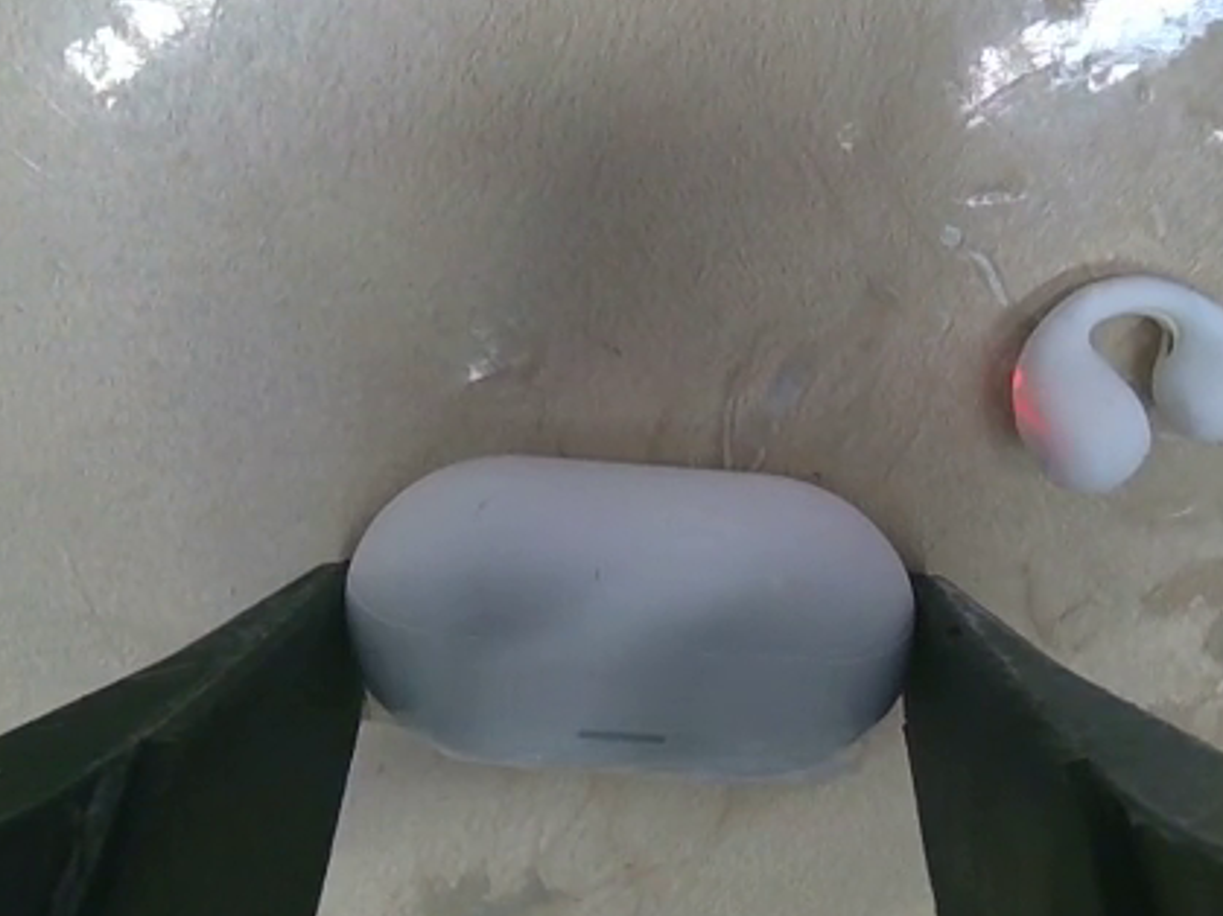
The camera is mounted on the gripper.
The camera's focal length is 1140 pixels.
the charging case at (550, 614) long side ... 6.3 centimetres
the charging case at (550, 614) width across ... 3.4 centimetres
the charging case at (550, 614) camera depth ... 12.4 centimetres
